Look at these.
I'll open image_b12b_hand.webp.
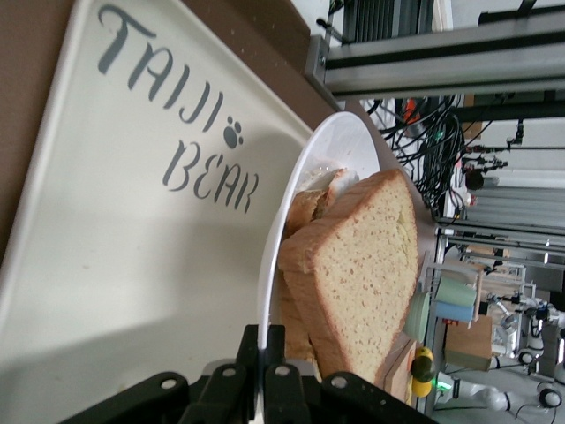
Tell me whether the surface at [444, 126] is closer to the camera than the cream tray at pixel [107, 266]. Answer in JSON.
{"value": false}
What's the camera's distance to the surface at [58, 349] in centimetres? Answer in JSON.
{"value_cm": 13.9}
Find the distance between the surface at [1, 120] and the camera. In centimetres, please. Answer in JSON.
{"value_cm": 11.7}
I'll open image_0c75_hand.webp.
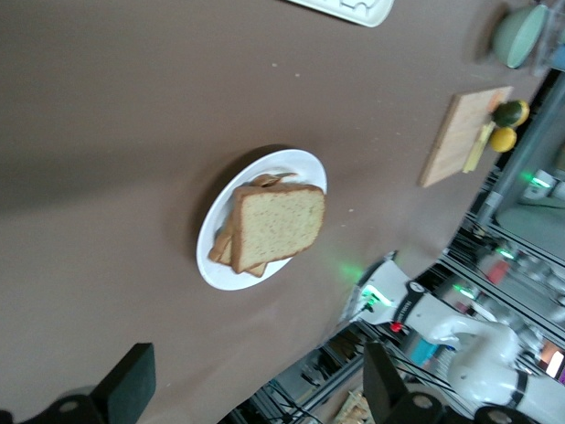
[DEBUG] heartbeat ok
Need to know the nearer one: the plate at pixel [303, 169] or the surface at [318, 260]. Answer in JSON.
{"value": "plate at pixel [303, 169]"}
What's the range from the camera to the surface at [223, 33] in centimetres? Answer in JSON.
{"value_cm": 33.9}
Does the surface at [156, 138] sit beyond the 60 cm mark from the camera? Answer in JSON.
{"value": false}
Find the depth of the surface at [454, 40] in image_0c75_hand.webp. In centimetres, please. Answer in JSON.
{"value_cm": 64.9}
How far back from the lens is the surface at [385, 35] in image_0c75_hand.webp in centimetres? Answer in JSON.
{"value_cm": 50.7}
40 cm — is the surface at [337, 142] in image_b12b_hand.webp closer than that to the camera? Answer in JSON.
{"value": true}
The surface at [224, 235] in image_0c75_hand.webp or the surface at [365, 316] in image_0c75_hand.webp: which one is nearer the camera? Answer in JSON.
{"value": "surface at [224, 235] in image_0c75_hand.webp"}
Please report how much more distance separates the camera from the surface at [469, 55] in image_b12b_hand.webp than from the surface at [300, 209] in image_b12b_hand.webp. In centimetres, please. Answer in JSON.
{"value_cm": 6.3}
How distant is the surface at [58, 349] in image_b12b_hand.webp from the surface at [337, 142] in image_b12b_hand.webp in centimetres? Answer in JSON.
{"value_cm": 18.4}
